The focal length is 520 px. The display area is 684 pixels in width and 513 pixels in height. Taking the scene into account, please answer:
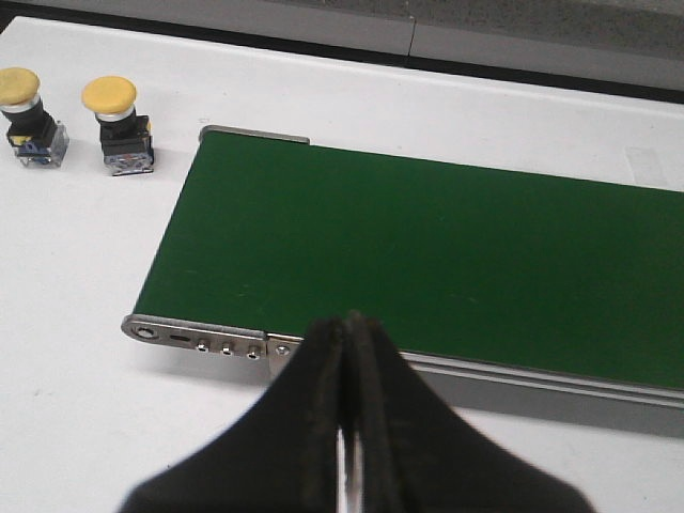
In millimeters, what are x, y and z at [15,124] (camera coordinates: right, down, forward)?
(-249, -82, 402)

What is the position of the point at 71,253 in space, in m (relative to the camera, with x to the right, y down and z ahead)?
(-0.201, 0.016, 0.391)

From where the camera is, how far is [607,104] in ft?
1.773

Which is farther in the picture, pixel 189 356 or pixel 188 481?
pixel 189 356

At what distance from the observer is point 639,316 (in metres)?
0.315

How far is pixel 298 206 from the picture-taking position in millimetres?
347

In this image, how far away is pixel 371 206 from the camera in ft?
1.154

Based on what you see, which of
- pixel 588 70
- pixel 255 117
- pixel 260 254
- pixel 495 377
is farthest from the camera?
pixel 588 70

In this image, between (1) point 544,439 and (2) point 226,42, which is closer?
(1) point 544,439

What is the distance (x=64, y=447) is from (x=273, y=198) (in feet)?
0.639

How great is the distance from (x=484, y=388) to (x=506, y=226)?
0.362ft

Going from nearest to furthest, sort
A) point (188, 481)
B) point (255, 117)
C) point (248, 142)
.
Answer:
point (188, 481) < point (248, 142) < point (255, 117)

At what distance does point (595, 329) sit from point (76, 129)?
1.443 ft

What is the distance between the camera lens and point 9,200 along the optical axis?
41.5 centimetres

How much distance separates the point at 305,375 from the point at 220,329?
220 millimetres

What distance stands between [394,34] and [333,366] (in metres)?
0.496

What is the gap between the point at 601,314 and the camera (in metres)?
0.314

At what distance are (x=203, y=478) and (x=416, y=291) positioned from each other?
0.265 meters

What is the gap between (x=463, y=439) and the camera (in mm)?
65

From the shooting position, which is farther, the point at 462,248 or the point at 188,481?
the point at 462,248

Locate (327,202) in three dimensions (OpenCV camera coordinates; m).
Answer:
(-0.010, -0.020, 0.351)

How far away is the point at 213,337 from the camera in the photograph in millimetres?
292

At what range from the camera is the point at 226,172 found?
0.359 meters
